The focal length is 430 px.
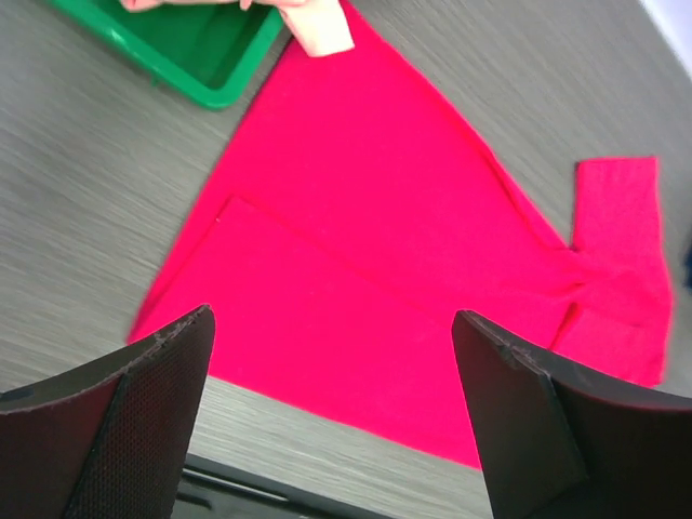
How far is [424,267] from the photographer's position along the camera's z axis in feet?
1.38

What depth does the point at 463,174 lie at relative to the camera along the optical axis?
1.429 feet

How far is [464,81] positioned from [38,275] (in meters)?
0.41

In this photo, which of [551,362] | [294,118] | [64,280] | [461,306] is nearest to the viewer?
[551,362]

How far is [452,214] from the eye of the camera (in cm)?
43.2

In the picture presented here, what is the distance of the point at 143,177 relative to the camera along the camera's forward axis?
0.31 m

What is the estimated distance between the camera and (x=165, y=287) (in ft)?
1.05

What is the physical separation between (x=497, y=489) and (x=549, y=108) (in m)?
0.48

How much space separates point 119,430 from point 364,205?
1.061 ft

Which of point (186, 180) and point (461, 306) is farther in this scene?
point (461, 306)

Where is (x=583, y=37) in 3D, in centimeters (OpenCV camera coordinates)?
(28.2, -26.8, 50.1)

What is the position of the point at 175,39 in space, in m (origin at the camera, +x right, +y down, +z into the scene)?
(-0.125, -0.163, 0.308)

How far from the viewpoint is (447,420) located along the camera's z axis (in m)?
0.45

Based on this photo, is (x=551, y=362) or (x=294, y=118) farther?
(x=294, y=118)

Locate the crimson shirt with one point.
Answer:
(378, 249)

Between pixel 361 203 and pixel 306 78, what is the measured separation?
116mm

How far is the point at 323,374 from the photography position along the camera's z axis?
38.2 centimetres

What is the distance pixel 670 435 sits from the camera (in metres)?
0.05
